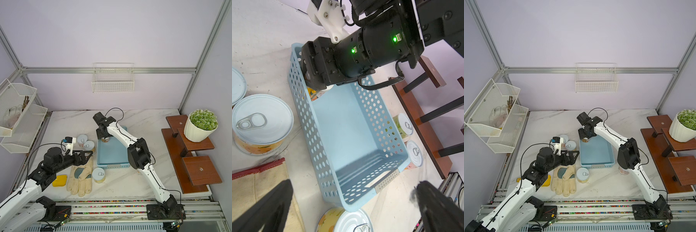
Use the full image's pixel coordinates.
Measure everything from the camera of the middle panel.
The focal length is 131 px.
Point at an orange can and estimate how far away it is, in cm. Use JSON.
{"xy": [261, 120], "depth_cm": 18.7}
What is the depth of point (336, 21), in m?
0.210
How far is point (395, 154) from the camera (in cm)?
34.3
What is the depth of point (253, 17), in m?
0.324
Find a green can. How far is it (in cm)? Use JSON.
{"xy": [403, 125], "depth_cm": 41.8}
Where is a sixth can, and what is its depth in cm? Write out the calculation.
Pixel: (414, 154)
Edges: (414, 168), (414, 142)
Size in the image = 168 − 142 = 26 px
Real size ≈ 7.8 cm
Distance from the camera = focal length × real size ÷ size in the image = 131 × 7.8 ÷ 26 = 39.3 cm
